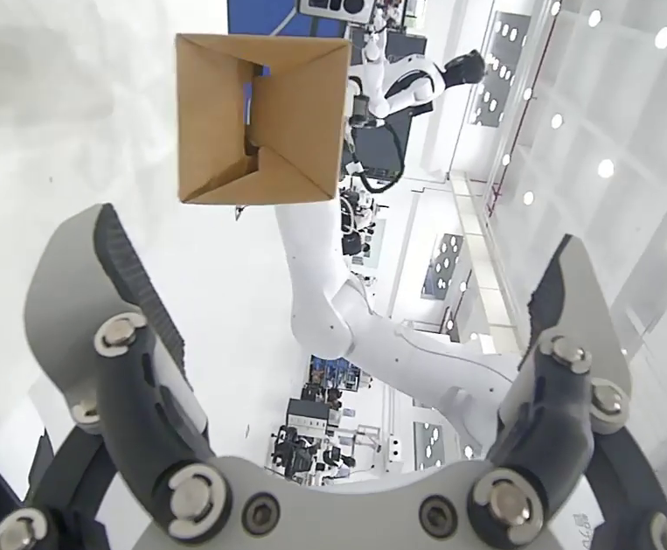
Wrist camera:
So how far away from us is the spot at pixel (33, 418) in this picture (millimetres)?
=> 825 millimetres
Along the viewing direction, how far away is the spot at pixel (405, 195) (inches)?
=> 281.1 inches
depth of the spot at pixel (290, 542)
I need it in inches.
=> 2.4 inches
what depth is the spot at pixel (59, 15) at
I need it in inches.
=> 11.2 inches
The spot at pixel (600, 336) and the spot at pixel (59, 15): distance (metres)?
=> 0.384 metres
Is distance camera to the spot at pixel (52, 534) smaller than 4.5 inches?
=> yes
